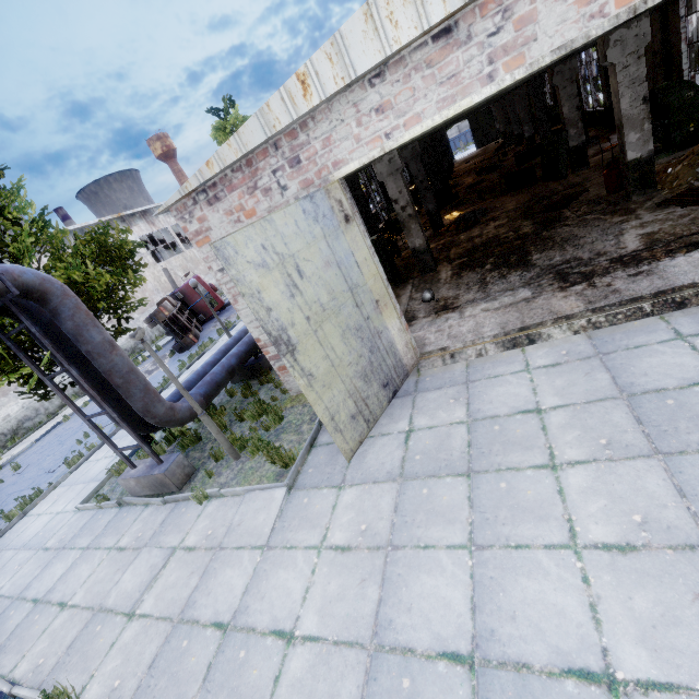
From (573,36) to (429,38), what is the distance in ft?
5.84

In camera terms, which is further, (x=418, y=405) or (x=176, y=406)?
(x=176, y=406)

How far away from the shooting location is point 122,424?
7.23m

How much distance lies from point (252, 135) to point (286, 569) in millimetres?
6568

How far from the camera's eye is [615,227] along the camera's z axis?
8562mm

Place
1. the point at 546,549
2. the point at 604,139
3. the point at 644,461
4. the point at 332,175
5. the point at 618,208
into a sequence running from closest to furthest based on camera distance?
the point at 546,549 < the point at 644,461 < the point at 332,175 < the point at 618,208 < the point at 604,139

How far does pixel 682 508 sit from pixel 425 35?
6.27 metres

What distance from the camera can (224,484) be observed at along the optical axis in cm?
704

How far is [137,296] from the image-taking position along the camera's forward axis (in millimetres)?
28953

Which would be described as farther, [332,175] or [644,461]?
[332,175]

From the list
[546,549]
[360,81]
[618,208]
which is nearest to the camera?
[546,549]

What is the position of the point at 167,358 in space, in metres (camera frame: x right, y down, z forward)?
(-10.93, 0.56, 21.00)

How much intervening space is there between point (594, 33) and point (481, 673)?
7013 mm

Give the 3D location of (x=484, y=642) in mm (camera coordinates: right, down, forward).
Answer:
(1196, 2601, 3100)

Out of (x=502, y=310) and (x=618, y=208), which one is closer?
(x=502, y=310)

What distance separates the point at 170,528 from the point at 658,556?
7215 millimetres

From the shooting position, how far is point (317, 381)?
17.5 ft

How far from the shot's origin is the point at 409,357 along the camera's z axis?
713 centimetres

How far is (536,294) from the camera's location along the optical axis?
758cm

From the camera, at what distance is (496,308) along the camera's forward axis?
786 centimetres

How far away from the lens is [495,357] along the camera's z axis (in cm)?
652

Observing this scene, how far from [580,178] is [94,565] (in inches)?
735

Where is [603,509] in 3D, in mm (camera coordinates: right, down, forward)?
(2590, 1632, 3564)
